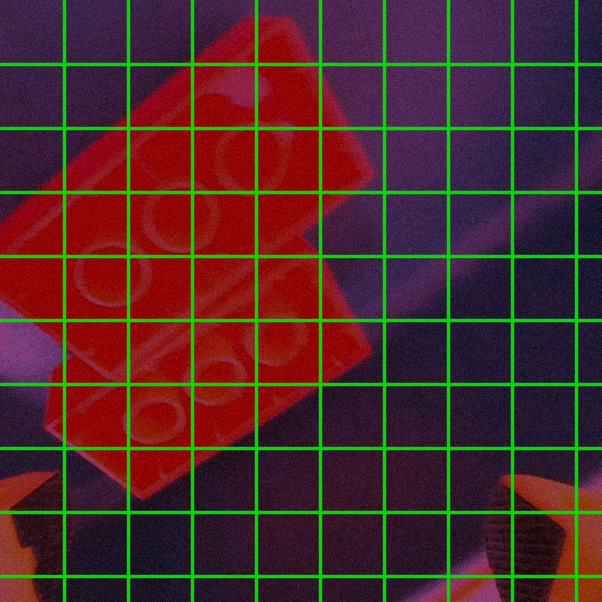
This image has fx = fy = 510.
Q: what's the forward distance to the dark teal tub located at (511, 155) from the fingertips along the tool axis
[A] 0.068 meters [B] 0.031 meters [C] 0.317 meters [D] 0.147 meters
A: A
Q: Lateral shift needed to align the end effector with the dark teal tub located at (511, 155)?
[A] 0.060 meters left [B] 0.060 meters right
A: B
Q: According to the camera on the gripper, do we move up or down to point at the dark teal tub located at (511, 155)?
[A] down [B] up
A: B
